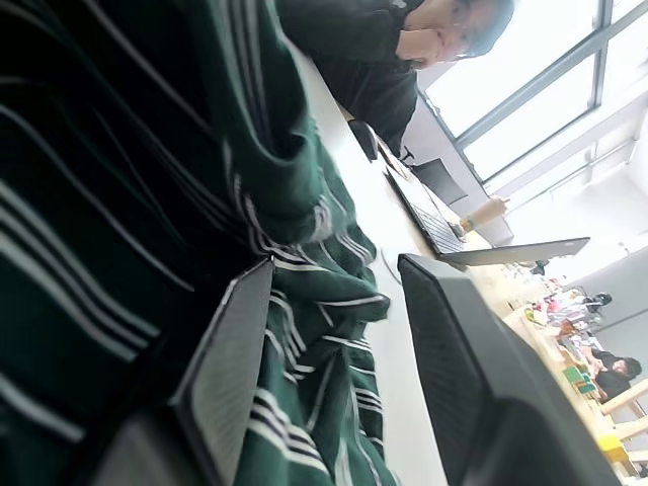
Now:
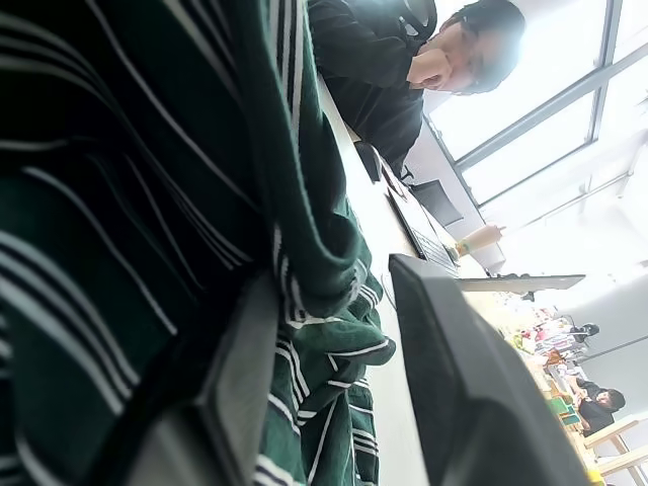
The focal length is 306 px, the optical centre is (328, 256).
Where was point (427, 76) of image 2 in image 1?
[419, 51]
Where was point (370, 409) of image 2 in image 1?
[372, 370]
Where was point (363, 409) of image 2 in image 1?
[365, 370]
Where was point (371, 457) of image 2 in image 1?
[374, 414]
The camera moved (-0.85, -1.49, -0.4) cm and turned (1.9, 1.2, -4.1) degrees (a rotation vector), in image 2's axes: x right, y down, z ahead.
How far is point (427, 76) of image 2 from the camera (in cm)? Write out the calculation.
In image 1: (419, 51)
Lens distortion: small
Corrected for the turn = (419, 51) rotated by (-1.9, -1.2, 4.1) degrees = (424, 73)
Shift in x = 424 - 427 = -3 px, too small to triangulate
Estimated depth ~ 83.6 cm
